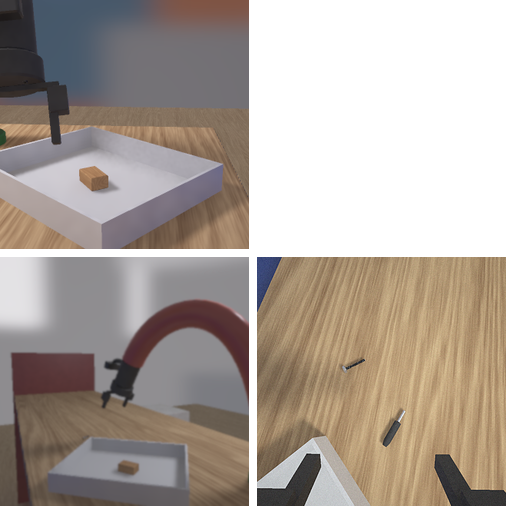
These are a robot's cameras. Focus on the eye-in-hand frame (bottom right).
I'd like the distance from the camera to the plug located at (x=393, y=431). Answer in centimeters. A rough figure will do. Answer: 22 centimeters.
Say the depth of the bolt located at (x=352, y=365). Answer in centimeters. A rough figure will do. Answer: 25 centimeters.
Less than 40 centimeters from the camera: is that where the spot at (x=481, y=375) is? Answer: Yep.
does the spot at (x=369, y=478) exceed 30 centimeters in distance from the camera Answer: Nope.
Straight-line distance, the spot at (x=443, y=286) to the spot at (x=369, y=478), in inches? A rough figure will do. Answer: 12 inches.
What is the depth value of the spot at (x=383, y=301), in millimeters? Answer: 286 millimeters.
